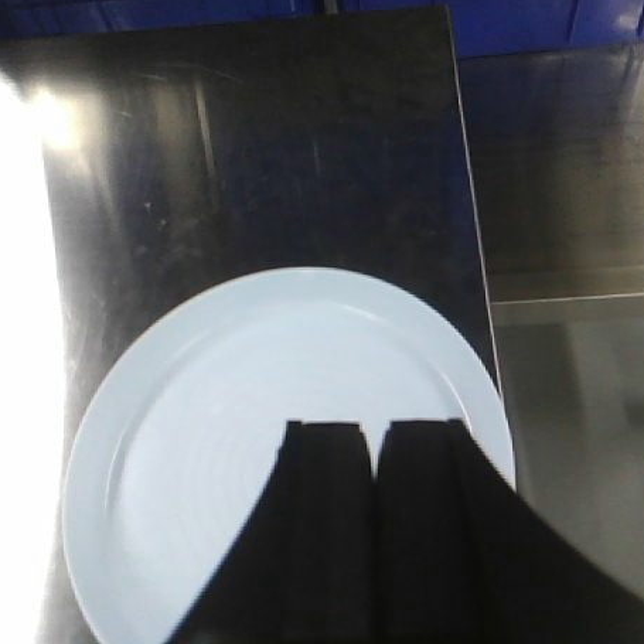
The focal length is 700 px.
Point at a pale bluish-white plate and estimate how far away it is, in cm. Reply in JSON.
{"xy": [312, 346], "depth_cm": 33.5}
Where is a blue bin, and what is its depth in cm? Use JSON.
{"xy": [510, 7], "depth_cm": 99.9}
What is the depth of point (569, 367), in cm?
123.2
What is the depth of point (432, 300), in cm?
34.8
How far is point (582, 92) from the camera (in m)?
1.019
